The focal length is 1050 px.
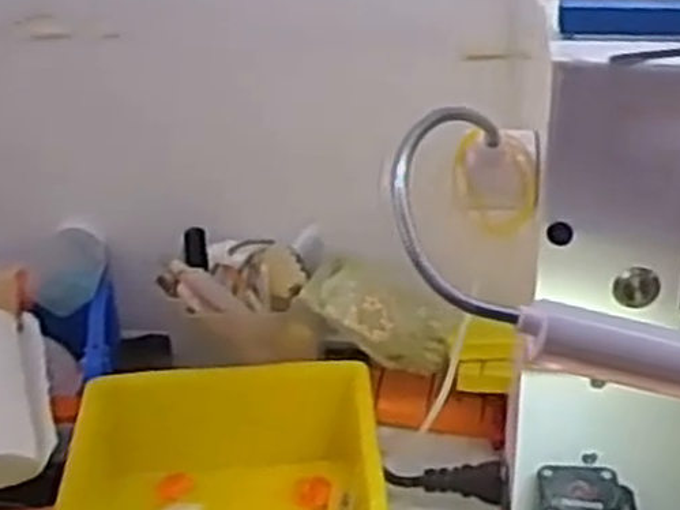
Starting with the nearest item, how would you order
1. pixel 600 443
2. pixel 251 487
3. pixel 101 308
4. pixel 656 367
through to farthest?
1. pixel 656 367
2. pixel 600 443
3. pixel 251 487
4. pixel 101 308

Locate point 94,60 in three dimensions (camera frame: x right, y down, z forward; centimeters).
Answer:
(-17.2, -13.8, 76.2)

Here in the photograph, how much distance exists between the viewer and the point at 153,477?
691 millimetres

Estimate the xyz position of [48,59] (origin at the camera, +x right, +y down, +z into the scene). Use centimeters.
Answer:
(-19.9, -13.5, 74.4)

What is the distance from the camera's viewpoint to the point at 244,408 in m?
0.71

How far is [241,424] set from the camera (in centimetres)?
71.4

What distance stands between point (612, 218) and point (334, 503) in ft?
1.01

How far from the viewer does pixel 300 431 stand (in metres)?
0.73

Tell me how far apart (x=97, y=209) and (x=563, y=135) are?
0.49 m

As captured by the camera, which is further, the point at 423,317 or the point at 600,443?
the point at 423,317

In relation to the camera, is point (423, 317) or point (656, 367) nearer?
point (656, 367)

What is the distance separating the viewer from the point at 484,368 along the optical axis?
2.355 feet

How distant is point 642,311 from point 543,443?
11.9 cm

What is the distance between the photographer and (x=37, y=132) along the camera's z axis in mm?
772

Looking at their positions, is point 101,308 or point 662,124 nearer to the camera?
point 662,124

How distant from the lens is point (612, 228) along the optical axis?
45.4 cm

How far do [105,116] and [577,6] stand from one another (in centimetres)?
45.0

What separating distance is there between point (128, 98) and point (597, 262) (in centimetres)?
44.8

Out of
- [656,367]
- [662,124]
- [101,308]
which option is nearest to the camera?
[656,367]

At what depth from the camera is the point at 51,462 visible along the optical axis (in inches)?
25.65

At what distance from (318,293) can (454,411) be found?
12.9 centimetres

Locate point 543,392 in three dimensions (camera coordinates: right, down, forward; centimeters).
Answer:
(10.7, 7.2, 54.9)

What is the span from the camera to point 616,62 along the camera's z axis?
0.42 metres
